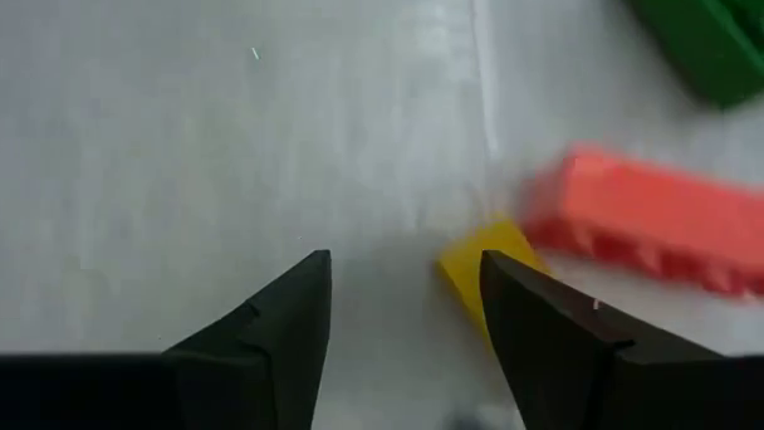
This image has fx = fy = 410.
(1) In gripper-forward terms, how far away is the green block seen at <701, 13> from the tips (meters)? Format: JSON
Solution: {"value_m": 0.035}
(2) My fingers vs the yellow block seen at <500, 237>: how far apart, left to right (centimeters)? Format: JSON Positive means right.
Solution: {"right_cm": 3.1}
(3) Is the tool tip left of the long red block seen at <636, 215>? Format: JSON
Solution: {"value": true}
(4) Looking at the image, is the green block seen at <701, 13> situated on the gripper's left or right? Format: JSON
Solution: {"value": "right"}
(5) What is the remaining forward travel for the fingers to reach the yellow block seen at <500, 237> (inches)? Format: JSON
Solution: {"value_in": 0.7}
